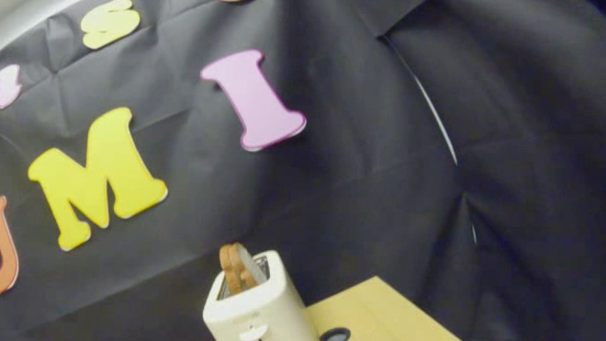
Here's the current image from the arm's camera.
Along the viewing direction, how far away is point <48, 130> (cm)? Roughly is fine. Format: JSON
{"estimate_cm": 59}
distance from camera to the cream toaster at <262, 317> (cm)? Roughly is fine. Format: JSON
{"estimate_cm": 30}
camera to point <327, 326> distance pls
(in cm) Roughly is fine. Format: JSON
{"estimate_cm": 45}
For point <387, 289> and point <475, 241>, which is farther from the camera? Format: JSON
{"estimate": "point <475, 241>"}
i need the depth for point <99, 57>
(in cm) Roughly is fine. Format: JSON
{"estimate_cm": 65}
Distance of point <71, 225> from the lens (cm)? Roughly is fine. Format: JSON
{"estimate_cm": 57}
